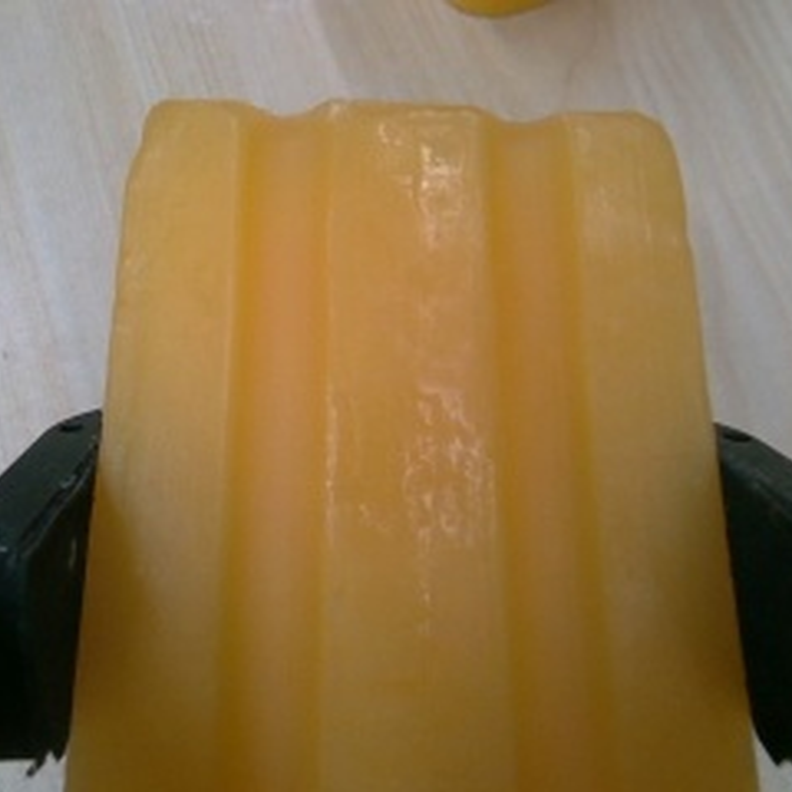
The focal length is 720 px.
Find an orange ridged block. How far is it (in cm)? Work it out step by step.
Pixel: (410, 592)
Opposite edges: (103, 447), (714, 447)
Size in the image = 714 - 103 = 611 px
Actual size ≈ 6.8 cm
Distance = focal length × actual size / size in the image = 720 × 6.8 / 611 = 8.0 cm
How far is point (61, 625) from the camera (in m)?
0.071
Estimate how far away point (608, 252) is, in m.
0.085
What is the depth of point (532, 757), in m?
0.072
